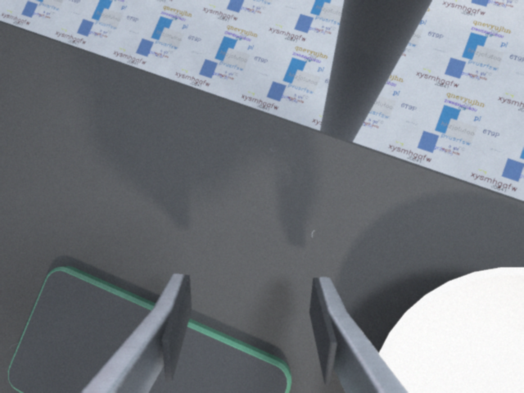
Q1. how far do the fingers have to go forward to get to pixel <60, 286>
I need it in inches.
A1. 1.5

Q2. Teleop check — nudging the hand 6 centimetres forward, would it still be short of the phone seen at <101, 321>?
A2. no

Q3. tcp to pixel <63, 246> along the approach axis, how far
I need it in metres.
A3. 0.056

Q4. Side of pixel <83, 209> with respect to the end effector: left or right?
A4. left

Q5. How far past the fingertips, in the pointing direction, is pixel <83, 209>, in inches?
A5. 2.6

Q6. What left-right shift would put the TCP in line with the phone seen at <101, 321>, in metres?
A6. left 0.084

